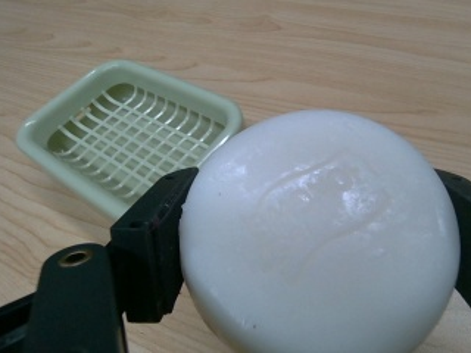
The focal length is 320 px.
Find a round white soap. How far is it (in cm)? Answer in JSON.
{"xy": [320, 246], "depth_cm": 6.6}
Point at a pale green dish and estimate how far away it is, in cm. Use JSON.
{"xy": [134, 125], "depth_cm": 19.7}
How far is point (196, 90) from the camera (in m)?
0.185
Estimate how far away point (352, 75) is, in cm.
22.5
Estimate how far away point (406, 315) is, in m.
0.061
